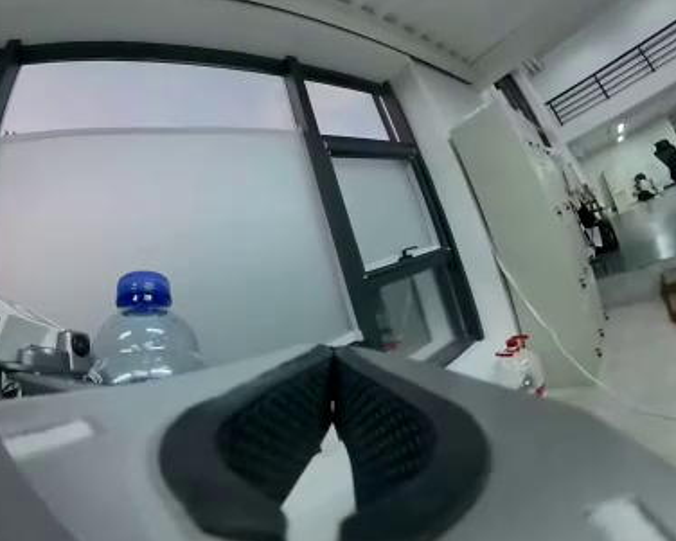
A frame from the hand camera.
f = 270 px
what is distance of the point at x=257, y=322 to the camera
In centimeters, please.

It's roughly 118.5 centimeters from the lens.

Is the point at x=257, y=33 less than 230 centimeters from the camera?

yes

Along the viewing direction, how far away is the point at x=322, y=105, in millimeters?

That's 1591 millimeters.

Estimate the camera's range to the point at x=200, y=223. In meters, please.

Somewhere near 1.106 meters.

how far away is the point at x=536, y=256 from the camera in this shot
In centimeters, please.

Roughly 140.7 centimeters.

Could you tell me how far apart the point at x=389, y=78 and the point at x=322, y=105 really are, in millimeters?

roughly 809 millimeters

